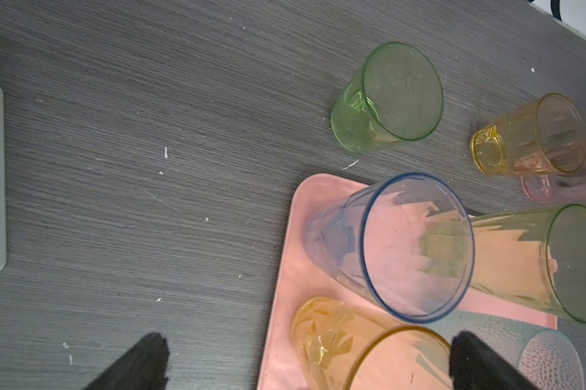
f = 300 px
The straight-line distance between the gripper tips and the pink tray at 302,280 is 203 mm.
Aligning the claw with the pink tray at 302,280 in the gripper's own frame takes 1 mm to the left and 125 mm down.
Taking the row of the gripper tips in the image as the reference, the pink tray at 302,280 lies above it.
